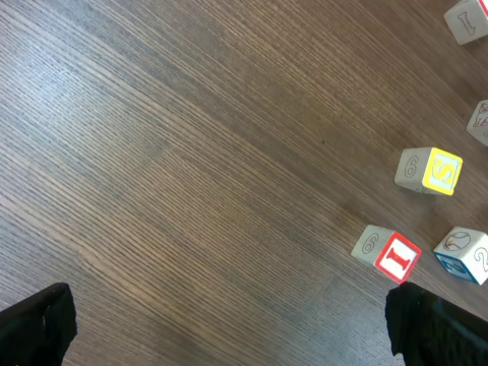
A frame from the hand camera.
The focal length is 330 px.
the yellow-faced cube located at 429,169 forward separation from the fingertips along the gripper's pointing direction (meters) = 0.150
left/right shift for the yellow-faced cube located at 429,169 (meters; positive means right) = 0.141
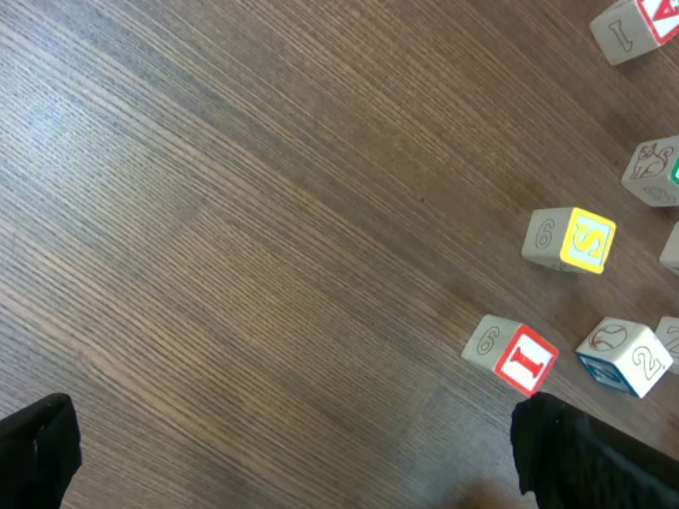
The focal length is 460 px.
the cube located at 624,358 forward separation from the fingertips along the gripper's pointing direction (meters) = 0.131
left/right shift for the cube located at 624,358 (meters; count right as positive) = 0.178
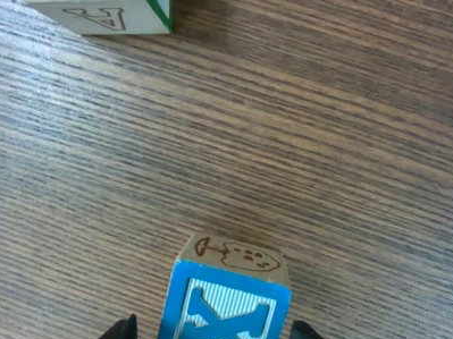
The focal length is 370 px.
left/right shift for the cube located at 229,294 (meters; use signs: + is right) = 0.004
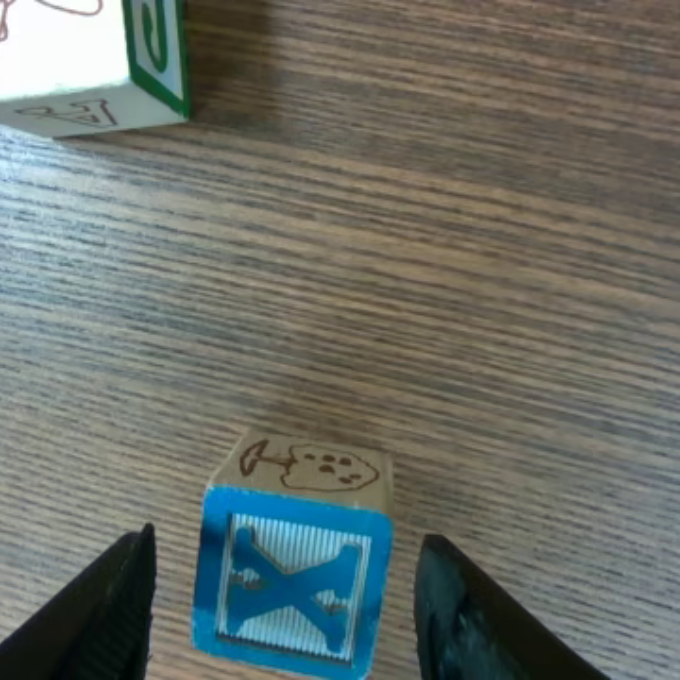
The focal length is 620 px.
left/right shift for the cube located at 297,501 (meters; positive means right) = 0.002
